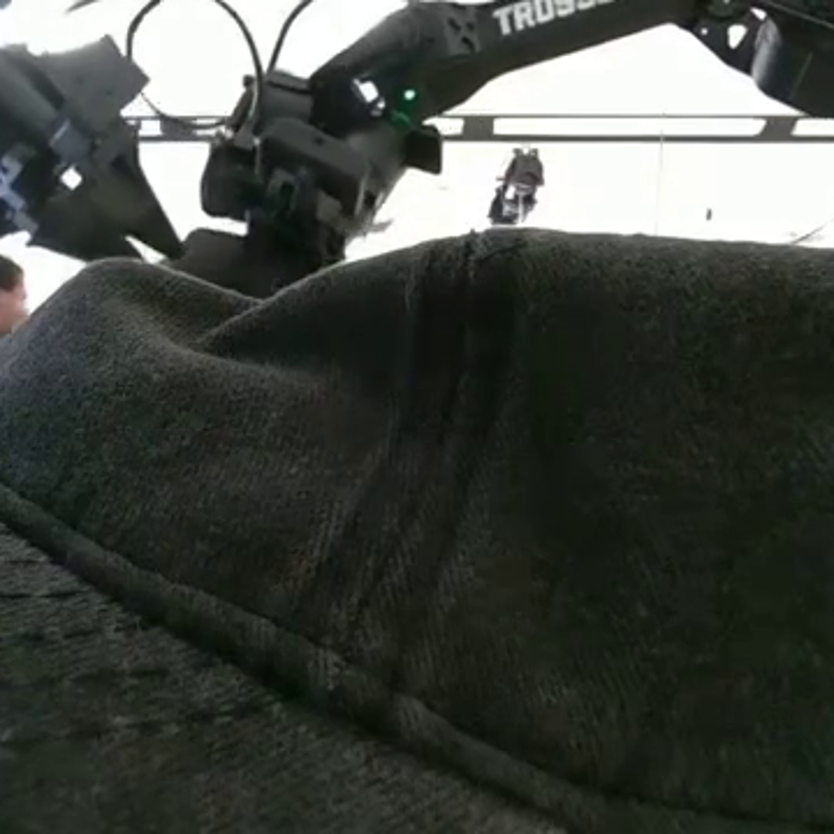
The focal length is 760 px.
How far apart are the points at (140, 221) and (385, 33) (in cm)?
21.3
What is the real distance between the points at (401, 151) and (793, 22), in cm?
24.0
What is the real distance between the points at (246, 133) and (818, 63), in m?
0.338
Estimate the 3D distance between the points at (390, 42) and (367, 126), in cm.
5.4
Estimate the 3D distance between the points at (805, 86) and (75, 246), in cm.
46.0
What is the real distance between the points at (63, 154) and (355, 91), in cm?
24.2
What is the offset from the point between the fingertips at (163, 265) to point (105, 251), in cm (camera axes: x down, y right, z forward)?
-1.0, -3.8, 0.3
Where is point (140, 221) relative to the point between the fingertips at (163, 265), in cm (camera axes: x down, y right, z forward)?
-1.7, -0.3, -4.4
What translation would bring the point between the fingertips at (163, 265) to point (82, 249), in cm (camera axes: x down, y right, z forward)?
-0.9, -5.0, -0.5
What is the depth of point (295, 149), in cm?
41.5
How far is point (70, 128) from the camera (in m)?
0.370
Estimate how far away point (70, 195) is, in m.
0.416
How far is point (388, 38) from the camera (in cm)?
50.2
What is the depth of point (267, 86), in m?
0.555
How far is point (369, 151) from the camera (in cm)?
50.9
